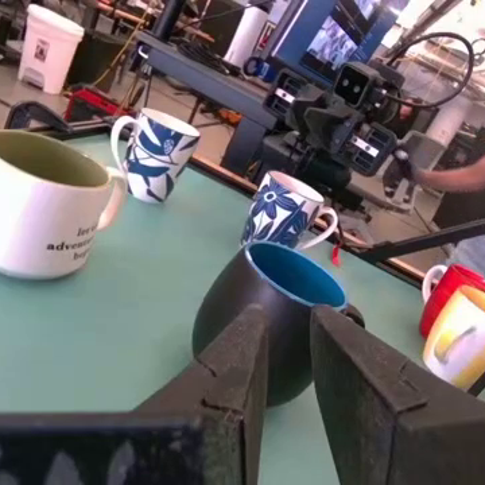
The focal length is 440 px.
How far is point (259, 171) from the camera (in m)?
1.260
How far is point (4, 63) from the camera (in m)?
3.918
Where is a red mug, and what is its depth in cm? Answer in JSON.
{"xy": [451, 276], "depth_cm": 60.5}
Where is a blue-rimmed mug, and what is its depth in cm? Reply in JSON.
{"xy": [163, 139], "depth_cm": 55.1}
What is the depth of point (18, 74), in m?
3.806
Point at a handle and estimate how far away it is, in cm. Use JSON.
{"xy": [325, 210], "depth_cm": 60.2}
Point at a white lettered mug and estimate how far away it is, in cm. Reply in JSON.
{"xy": [45, 196], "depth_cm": 30.9}
